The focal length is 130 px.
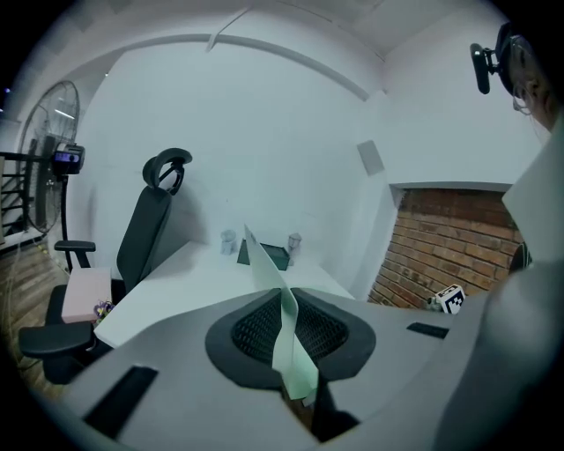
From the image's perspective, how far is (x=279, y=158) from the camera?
67.1 centimetres

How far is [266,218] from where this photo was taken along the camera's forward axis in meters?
0.71

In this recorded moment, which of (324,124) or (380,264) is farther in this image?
(380,264)

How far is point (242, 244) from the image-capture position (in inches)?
24.45

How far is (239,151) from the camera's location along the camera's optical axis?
2.011ft

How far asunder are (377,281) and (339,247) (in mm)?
372

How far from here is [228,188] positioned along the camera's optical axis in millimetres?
636

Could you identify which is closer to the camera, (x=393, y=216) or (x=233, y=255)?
(x=233, y=255)

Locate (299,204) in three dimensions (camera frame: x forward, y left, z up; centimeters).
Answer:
(74.3, -9.2, 11.4)

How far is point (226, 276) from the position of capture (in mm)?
451

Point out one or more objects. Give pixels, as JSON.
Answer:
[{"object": "standing fan", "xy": [48, 154]}]

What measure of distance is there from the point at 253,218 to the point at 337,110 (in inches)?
35.58

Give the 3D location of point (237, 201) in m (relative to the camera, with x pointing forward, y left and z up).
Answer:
(0.657, 0.233, 0.122)

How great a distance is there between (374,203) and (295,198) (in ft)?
1.69

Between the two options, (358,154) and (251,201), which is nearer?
(251,201)

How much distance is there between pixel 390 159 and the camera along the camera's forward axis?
0.69 metres

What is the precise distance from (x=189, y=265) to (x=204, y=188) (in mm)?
386

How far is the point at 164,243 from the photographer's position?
0.58m
